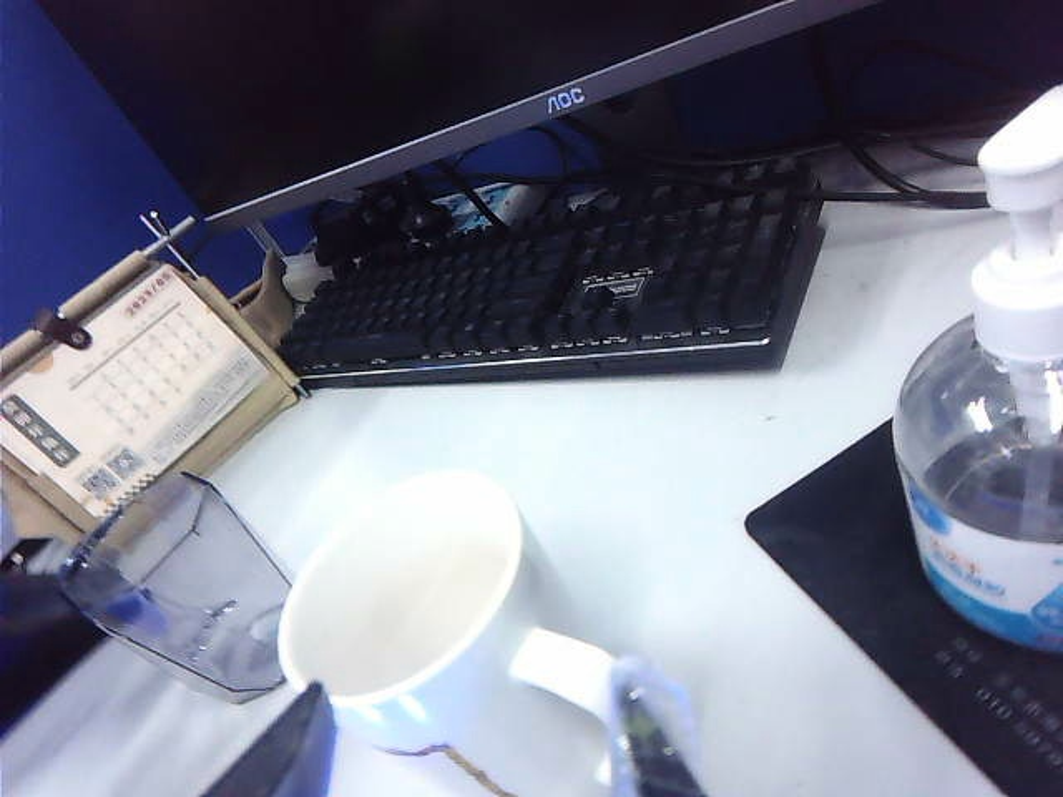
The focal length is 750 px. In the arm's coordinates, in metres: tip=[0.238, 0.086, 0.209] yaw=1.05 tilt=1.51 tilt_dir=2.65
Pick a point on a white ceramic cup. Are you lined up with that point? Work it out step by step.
White ceramic cup: pixel (407, 608)
Going straight down, the gripper lands: below the image
Gap right in the image ≈ -0.093 m
Gap up in the image ≈ 0.117 m
Image right, in the arm's axes = (cos(yaw), sin(yaw)) = (cos(1.05), sin(1.05)) = (0.498, 0.867)
Image up, in the arm's axes = (-sin(yaw), cos(yaw)) = (-0.867, 0.498)
Move = gap right * image right + gap up * image up = -0.093 * (0.498, 0.867) + 0.117 * (-0.867, 0.498) = (-0.148, -0.022) m
Target = tip + move = (0.238, 0.086) + (-0.148, -0.022) = (0.090, 0.064) m
Length of the move = sqrt((-0.148)^2 + (-0.022)^2) = 0.150 m
Lined up (within 0.02 m)? 0.150 >= 0.02, so no
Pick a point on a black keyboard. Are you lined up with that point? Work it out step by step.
Black keyboard: pixel (567, 283)
Going straight down, the gripper lands: below the image
Gap right in the image ≈ -0.042 m
Gap up in the image ≈ 0.381 m
Image right, in the arm's axes = (cos(yaw), sin(yaw)) = (cos(1.05), sin(1.05)) = (0.498, 0.867)
Image up, in the arm's axes = (-sin(yaw), cos(yaw)) = (-0.867, 0.498)
Move = gap right * image right + gap up * image up = -0.042 * (0.498, 0.867) + 0.381 * (-0.867, 0.498) = (-0.351, 0.153) m
Target = tip + move = (0.238, 0.086) + (-0.351, 0.153) = (-0.113, 0.239) m
Length of the move = sqrt((-0.351)^2 + 0.153^2) = 0.383 m
Lined up (within 0.02 m)? 0.383 >= 0.02, so no
